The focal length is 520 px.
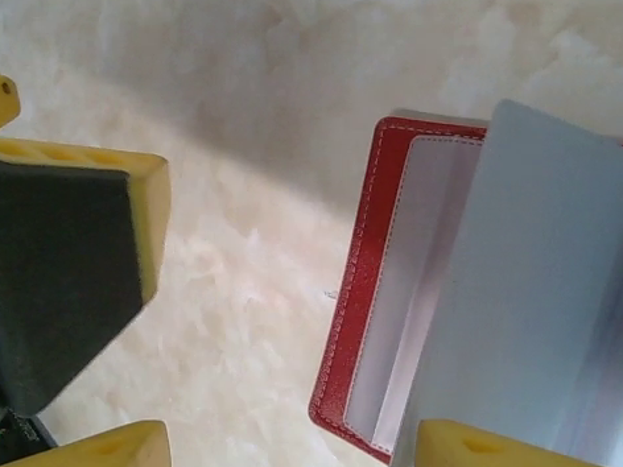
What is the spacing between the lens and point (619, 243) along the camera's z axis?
116 millimetres

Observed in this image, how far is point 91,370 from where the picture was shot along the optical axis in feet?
0.922

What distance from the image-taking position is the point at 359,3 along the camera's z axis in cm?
17.8

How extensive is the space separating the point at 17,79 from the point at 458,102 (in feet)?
1.022

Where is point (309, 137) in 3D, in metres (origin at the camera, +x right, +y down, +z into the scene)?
(-0.001, -0.035, 0.190)

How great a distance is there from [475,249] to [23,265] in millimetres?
83

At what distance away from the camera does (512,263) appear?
0.096 meters

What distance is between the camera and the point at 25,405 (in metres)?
0.108

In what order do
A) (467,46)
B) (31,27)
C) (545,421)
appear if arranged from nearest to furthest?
1. (545,421)
2. (467,46)
3. (31,27)

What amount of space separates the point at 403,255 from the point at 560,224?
2.66 inches

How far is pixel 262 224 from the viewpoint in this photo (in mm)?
203

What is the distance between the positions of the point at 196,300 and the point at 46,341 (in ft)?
0.399

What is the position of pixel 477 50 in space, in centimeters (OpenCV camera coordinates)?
(4.8, -5.3, 15.3)

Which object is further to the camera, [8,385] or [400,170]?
[400,170]

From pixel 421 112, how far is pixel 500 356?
3.46 inches

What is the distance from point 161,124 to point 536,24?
6.51 inches

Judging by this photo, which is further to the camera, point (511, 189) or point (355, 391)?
point (355, 391)

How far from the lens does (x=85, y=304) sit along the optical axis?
111 mm

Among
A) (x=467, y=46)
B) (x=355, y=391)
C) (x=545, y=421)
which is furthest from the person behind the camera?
(x=355, y=391)

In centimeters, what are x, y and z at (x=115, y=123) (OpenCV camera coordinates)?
(-10.3, -5.8, 26.8)

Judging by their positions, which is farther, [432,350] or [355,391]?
[355,391]

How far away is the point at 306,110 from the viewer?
19.1cm

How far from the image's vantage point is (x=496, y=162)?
89 millimetres
